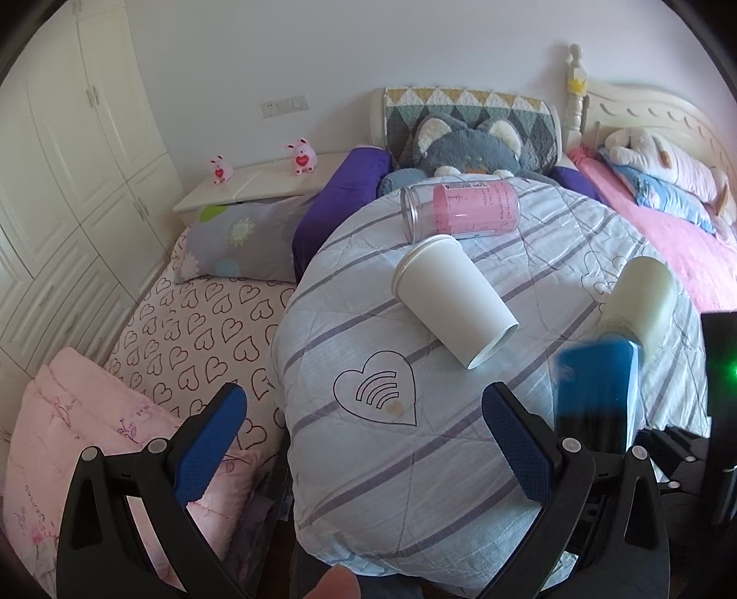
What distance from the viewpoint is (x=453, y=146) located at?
2.620 feet

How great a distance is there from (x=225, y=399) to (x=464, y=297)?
0.547 feet

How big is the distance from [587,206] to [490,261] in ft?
0.88

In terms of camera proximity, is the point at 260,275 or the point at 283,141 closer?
the point at 260,275

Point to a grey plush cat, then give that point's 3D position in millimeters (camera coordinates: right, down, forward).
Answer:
(469, 148), at (350, -507, 779)

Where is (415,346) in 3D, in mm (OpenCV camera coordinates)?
(45, 36, 235)

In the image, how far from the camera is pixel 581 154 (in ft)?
2.69

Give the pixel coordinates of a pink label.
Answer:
[460, 209]

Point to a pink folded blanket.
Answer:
(83, 437)

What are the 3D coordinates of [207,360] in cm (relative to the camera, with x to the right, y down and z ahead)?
(-49.5, 18.2, 79.8)

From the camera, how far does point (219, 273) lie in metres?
1.03

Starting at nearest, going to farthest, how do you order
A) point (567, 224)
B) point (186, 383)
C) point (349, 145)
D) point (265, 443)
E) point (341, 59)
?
point (567, 224) < point (265, 443) < point (186, 383) < point (341, 59) < point (349, 145)

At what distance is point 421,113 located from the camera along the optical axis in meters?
0.86

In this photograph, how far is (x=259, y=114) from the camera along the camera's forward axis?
3.801 ft

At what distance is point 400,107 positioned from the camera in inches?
34.44

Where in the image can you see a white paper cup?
(454, 299)

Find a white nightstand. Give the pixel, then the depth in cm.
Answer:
(257, 184), 118.3 cm

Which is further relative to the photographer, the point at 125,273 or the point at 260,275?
the point at 125,273

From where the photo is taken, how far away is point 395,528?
0.484 ft

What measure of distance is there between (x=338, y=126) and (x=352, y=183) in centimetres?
62.2

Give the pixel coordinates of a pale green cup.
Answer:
(642, 299)

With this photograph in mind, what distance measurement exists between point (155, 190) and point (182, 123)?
47.0 centimetres

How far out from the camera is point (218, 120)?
3.952 feet
